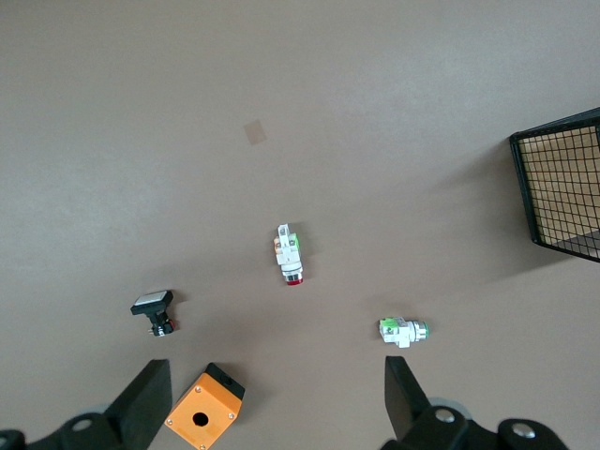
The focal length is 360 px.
[request] At what distance from the camera does the spot at pixel 74,244 appear? Answer in centimeters. Digits only.
[reply] 52.7
[request] Distance from the spot at pixel 74,244 to the orange box @ 204,410? Answer in centimeters. Digits only.
[reply] 30.3
[request] How far away does the orange box @ 204,410 sit from the point where this was shot? Answer in centimeters. Digits only.
[reply] 49.2
[request] From the camera, how far is the spot at pixel 245,58? Answer in centimeters. Digits only.
[reply] 48.2
[request] Estimate depth: the spot at pixel 246,22. Answer in centimeters. Digits only.
[reply] 47.6
[request] what depth is the spot at pixel 320,357 at
Answer in centimeters. Digits only.
[reply] 54.6
[request] Report the depth value at the spot at pixel 211,115. Answer in centimeters. Digits only.
[reply] 49.5
[request] distance camera the spot at pixel 266,233
Answer in centimeters. Digits only.
[reply] 51.9
